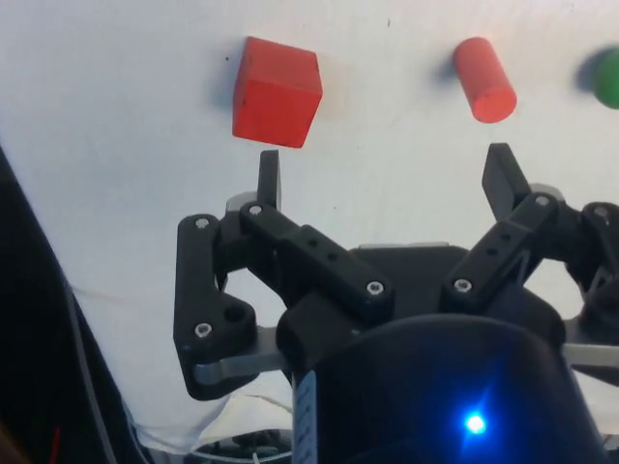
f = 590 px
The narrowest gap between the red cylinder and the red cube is 9.7 cm.
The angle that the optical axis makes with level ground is 43 deg.
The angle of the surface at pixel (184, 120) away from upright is 90 deg.
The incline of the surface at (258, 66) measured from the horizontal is 90 deg.
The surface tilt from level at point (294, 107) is 2 deg.
